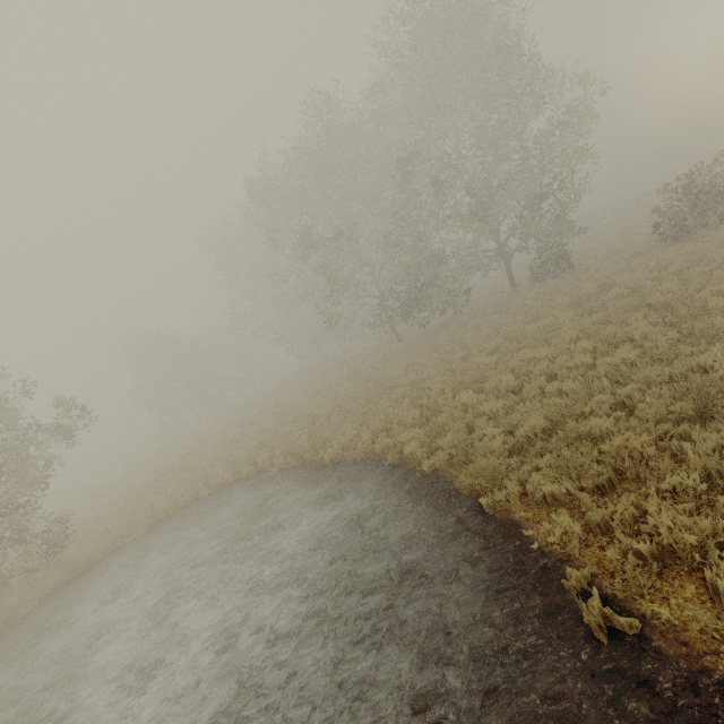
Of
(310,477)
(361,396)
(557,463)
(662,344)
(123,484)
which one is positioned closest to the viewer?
(557,463)

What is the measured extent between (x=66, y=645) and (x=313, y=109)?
86.3ft

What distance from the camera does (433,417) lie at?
1080cm

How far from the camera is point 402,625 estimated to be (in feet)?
17.0

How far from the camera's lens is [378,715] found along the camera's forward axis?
4238mm

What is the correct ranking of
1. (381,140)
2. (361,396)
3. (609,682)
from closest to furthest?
(609,682) < (361,396) < (381,140)

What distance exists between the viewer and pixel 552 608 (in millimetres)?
4383

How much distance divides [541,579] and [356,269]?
68.2 ft

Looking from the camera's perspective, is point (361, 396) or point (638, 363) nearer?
point (638, 363)

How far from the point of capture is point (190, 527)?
12.9 metres

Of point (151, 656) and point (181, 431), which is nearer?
point (151, 656)

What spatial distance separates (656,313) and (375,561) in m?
10.2

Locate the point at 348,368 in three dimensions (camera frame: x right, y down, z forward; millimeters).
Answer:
(-937, 448, 26078)

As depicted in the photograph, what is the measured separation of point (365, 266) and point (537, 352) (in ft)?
53.9

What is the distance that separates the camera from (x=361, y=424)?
44.7ft

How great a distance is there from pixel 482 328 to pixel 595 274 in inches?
221

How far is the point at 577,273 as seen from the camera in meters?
20.1

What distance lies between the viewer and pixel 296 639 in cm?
589

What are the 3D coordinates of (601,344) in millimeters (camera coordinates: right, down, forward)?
(6222, -456, 9414)

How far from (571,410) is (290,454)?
10.7m

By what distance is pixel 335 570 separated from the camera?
702cm

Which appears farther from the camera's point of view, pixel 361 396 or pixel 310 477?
pixel 361 396

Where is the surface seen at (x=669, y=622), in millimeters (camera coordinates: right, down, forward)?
(3130, 2658, 3689)
